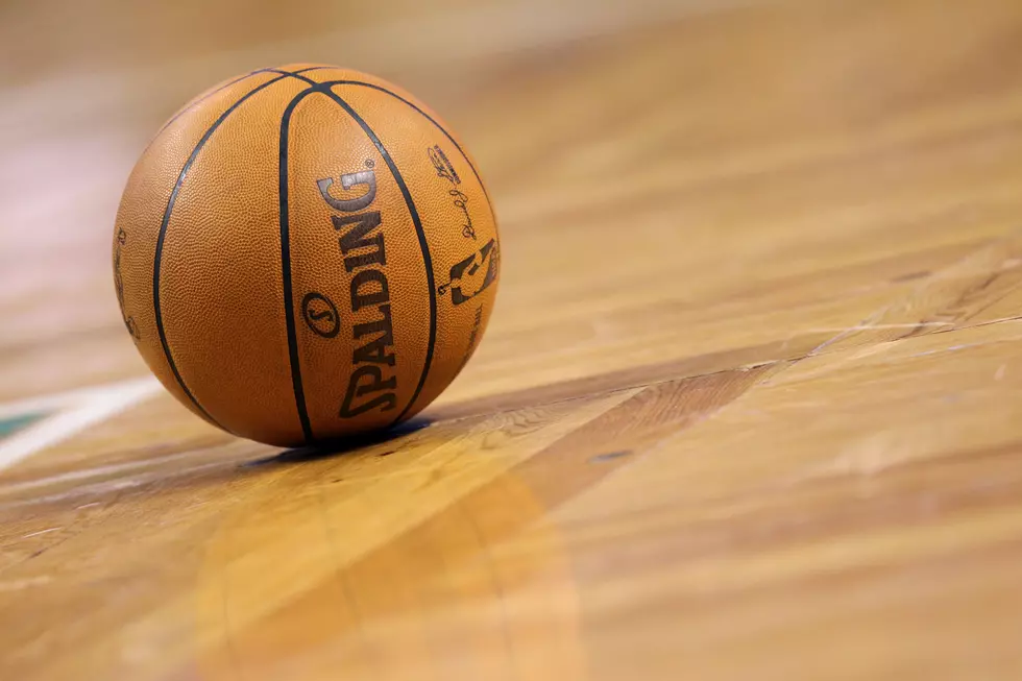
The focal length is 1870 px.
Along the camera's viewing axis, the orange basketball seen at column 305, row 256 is 113.3 cm out.
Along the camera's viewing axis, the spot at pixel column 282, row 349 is 114.3 cm out.
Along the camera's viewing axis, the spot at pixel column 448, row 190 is 118.7 cm out.
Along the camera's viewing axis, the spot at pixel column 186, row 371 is 117.4 cm out.
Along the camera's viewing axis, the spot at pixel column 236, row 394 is 116.6 cm out.
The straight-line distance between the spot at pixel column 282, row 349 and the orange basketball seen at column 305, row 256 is 6.0 cm.
